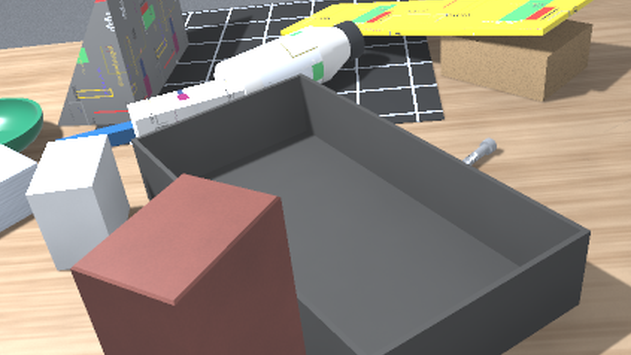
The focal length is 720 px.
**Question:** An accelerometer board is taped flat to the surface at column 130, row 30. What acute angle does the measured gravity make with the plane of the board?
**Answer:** 0 deg

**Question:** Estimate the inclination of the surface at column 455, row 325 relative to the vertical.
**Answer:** 0 deg

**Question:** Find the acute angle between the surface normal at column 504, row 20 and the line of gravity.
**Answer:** 11 deg

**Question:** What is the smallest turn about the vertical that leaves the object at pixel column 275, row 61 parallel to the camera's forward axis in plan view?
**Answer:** 55 deg

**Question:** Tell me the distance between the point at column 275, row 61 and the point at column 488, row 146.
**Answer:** 16.5cm

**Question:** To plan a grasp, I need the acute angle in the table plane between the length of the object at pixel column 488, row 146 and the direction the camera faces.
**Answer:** 47 deg

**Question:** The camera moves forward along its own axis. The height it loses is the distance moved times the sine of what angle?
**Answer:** 32 deg

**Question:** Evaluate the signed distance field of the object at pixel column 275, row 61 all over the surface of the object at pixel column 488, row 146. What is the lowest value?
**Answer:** 14.1cm

